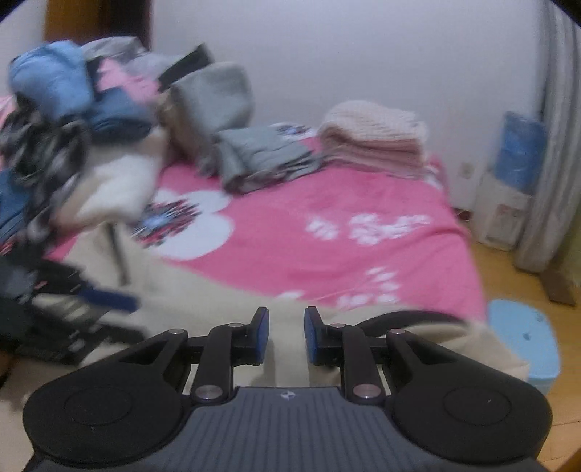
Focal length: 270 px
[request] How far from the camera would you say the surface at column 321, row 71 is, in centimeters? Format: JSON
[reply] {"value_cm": 129.9}
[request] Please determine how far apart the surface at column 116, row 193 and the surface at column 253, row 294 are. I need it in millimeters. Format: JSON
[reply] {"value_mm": 286}
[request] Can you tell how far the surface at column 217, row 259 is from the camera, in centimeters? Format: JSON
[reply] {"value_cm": 29.6}
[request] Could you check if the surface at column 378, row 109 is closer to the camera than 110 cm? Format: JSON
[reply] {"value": true}
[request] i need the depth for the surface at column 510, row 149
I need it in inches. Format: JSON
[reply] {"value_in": 38.5}
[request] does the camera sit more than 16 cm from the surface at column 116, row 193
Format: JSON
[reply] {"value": true}
